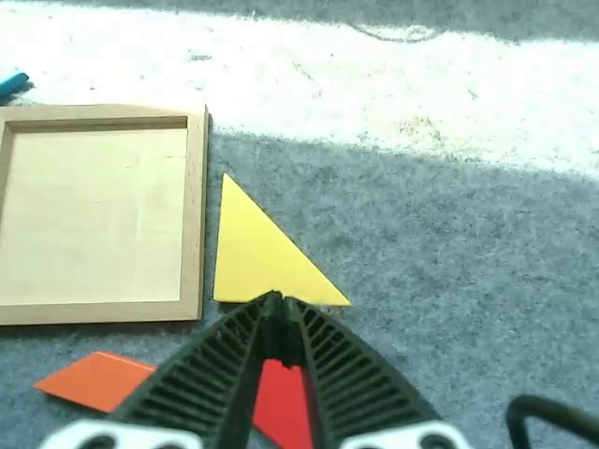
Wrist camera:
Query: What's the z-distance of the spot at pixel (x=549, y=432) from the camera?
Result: Roughly 197mm.
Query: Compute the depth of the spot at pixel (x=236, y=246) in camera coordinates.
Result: Roughly 212mm.
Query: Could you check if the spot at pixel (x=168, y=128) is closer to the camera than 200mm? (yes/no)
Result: No.
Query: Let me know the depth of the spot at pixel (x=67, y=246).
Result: Roughly 219mm.
